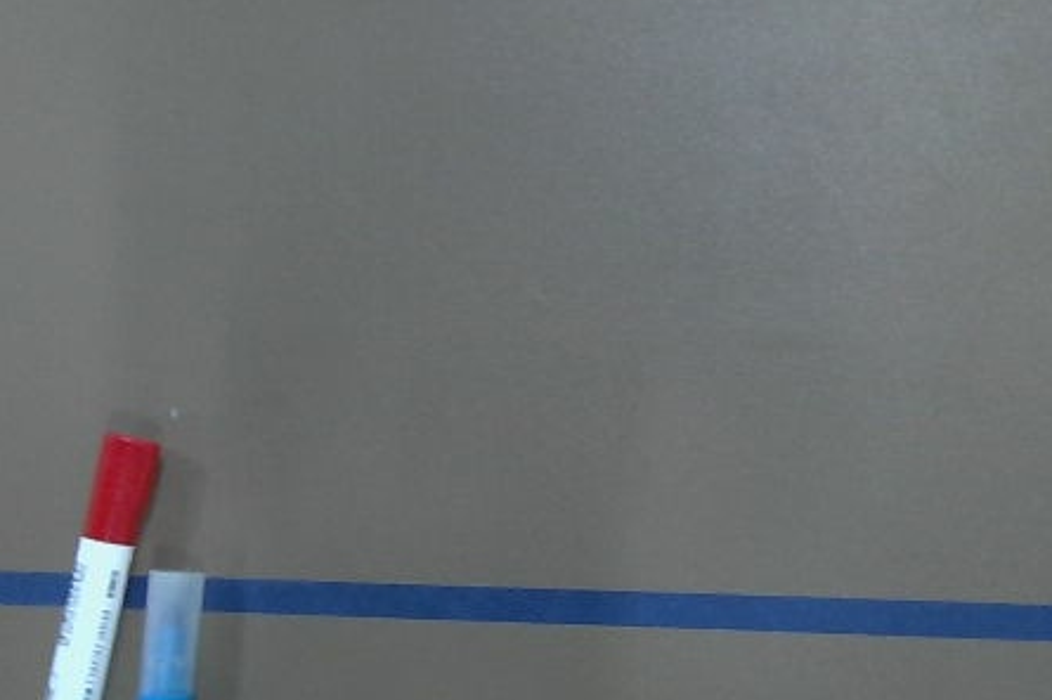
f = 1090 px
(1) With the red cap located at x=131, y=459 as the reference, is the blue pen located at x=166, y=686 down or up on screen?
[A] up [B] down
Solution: [B]
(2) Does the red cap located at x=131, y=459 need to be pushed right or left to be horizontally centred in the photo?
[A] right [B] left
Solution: [A]
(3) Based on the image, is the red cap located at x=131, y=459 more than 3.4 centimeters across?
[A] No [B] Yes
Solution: [A]
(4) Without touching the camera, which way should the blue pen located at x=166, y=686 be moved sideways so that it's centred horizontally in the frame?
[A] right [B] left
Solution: [A]
